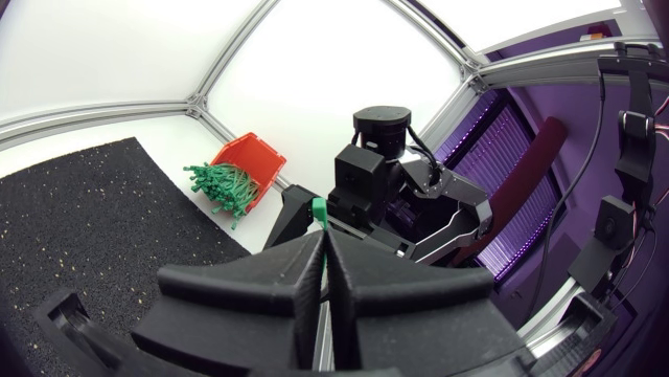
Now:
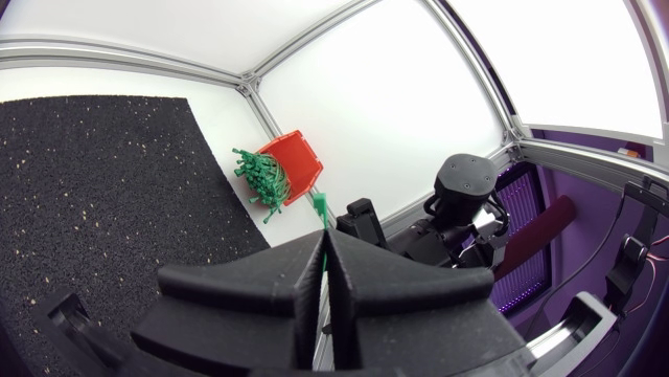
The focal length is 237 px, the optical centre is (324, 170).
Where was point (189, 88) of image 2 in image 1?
[136, 127]
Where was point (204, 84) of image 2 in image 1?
[151, 119]
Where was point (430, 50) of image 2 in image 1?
[357, 13]
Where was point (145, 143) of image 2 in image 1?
[103, 187]
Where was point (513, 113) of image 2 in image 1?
[463, 46]
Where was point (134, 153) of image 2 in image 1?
[94, 198]
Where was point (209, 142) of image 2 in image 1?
[164, 170]
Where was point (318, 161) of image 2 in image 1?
[279, 156]
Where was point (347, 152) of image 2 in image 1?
[307, 138]
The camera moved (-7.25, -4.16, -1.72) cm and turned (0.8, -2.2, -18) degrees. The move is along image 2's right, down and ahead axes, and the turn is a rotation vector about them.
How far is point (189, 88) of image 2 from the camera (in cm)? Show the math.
Same point in image 1: (136, 127)
Lens distortion: too large to triangulate
Depth ≈ 52.3 cm
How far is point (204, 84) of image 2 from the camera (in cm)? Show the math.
Same point in image 1: (151, 119)
Lens distortion: too large to triangulate
Depth ≈ 59.8 cm
